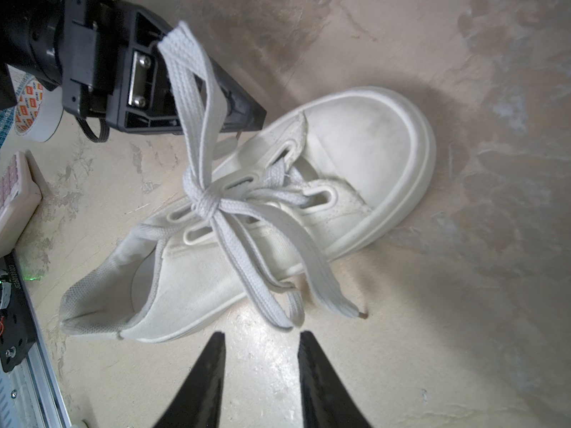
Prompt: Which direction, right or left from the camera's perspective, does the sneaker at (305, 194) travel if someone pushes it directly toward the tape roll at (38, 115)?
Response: left

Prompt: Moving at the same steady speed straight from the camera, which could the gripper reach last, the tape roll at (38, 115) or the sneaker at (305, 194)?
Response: the tape roll

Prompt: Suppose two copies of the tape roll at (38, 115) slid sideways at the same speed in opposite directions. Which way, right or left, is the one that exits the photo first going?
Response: left

